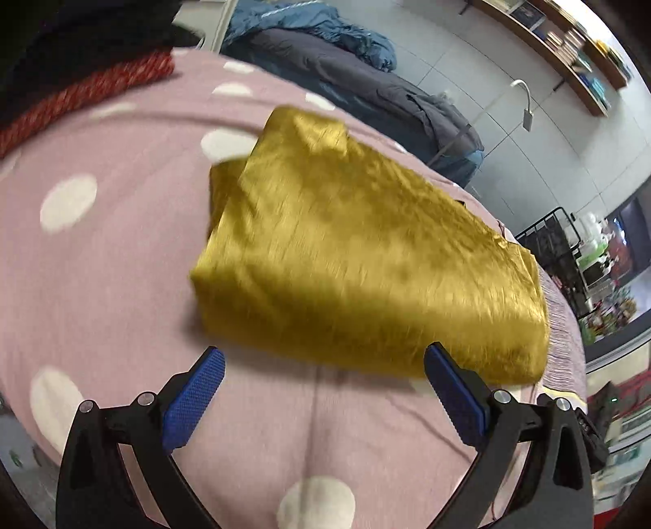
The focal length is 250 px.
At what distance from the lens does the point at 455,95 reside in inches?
39.95

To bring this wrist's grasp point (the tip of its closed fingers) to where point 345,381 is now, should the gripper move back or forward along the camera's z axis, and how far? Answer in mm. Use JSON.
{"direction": "forward", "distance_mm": 63}

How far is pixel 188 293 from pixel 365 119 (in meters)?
0.906

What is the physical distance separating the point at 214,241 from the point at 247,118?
0.272 meters

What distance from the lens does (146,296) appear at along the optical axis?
0.493ft

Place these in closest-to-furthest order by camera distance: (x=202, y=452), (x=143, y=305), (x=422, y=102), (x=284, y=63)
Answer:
(x=202, y=452)
(x=143, y=305)
(x=422, y=102)
(x=284, y=63)

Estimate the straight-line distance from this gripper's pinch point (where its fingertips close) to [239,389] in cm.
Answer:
8.0

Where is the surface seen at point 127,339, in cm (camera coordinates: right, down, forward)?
(-13.9, 4.7, 13.0)

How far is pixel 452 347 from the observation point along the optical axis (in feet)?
0.531

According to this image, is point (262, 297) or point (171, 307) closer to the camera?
point (262, 297)

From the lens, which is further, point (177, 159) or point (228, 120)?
point (228, 120)

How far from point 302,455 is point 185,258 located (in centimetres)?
17.8

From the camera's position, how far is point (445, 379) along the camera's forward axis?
0.282 feet

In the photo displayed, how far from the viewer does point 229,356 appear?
0.163 m

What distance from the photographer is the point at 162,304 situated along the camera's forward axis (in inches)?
6.10

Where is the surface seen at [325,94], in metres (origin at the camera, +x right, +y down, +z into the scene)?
(0.006, -0.724, 0.825)

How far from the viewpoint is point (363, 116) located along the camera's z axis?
31.46 inches

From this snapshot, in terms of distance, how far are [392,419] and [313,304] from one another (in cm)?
14.8

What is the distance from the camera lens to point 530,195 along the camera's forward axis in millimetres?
1010

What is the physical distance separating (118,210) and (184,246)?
0.261ft

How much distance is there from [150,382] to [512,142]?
1.628m

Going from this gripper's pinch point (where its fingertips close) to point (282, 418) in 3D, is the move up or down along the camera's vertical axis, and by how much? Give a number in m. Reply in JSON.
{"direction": "down", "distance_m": 0.072}

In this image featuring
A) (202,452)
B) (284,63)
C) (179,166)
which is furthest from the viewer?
(284,63)

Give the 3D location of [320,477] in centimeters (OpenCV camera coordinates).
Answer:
(-0.3, 15.8, 14.4)

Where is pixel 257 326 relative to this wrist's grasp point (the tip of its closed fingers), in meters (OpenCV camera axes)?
(-0.038, -0.004, 0.005)

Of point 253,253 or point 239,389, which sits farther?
point 239,389

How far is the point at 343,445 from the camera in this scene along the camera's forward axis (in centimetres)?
16.5
